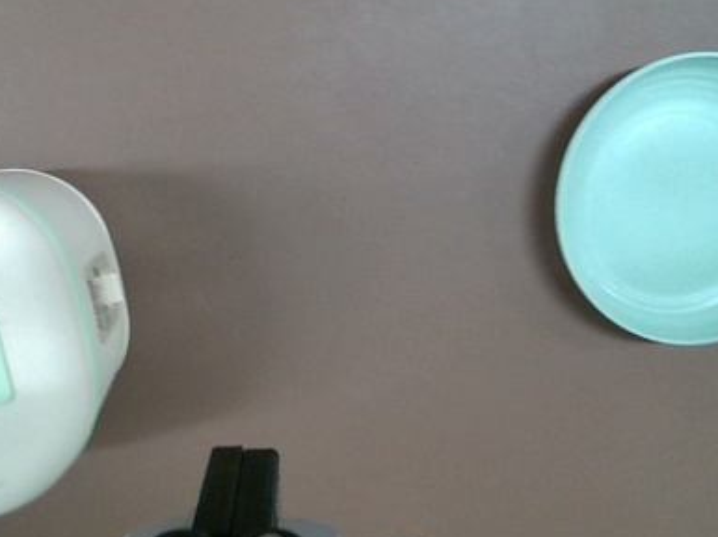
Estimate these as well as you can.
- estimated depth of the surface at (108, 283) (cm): 39.8
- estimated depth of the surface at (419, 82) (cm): 48.2
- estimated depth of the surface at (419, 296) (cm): 51.0
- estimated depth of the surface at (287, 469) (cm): 52.0
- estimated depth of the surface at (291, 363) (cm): 50.6
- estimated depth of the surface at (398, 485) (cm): 53.5
